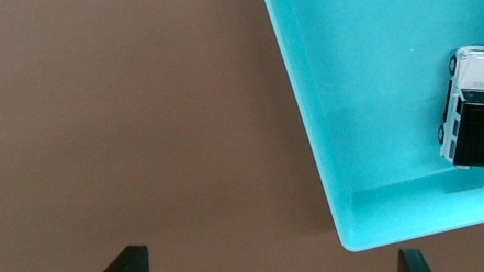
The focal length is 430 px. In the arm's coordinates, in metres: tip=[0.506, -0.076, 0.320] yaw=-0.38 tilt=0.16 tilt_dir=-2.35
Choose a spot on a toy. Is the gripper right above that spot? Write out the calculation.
Toy: pixel (470, 128)
Where the gripper would land: (309, 92)
Offset right in the image: about 0.164 m
Offset up in the image: about -0.040 m
Image right, in the arm's axes = (cos(yaw), sin(yaw)) = (cos(-0.38), sin(-0.38)) = (0.929, -0.371)
Image up, in the arm's axes = (-sin(yaw), cos(yaw)) = (0.371, 0.929)
Move = offset right * image right + offset up * image up = 0.164 * (0.929, -0.371) + (-0.040) * (0.371, 0.929) = (0.138, -0.098) m
Target = tip + move = (0.506, -0.076) + (0.138, -0.098) = (0.644, -0.174) m
Length of the move = sqrt(0.138^2 + (-0.098)^2) = 0.169 m
Lined up (within 0.02 m)? 0.169 >= 0.02, so no
